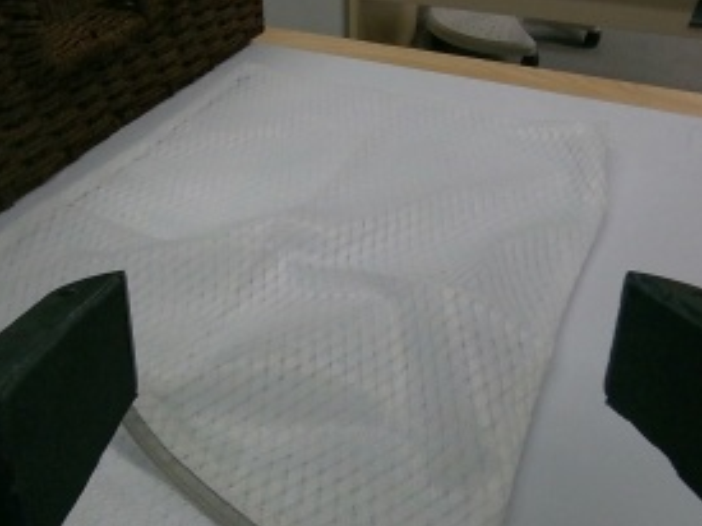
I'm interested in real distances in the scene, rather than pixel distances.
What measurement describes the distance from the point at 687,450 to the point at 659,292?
24 mm

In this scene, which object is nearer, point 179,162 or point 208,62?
point 179,162

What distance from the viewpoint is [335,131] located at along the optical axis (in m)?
0.365

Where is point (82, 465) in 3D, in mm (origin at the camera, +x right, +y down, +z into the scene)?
(-38, 29, 77)

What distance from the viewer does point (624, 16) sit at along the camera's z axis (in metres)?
1.249

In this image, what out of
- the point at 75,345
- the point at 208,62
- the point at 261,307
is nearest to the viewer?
the point at 75,345

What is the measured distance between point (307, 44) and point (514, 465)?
422mm

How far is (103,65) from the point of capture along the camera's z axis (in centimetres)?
33.9

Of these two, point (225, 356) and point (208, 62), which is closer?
point (225, 356)

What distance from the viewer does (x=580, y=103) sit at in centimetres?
39.2

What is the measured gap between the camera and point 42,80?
30.1 centimetres

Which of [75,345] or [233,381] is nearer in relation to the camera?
[75,345]

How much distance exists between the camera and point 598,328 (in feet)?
0.797

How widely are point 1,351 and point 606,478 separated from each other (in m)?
0.192

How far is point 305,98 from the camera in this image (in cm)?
40.2

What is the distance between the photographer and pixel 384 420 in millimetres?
207

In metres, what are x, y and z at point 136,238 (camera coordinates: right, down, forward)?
(-0.113, -0.013, 0.285)

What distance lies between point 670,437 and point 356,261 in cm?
18.9

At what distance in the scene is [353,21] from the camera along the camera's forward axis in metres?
1.459

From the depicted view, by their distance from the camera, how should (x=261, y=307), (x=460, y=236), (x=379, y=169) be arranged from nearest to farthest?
(x=261, y=307) < (x=460, y=236) < (x=379, y=169)

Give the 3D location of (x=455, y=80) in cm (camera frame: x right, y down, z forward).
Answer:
(7.8, -13.7, 42.0)

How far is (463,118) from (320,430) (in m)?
0.248

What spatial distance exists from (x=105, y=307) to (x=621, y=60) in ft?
6.761
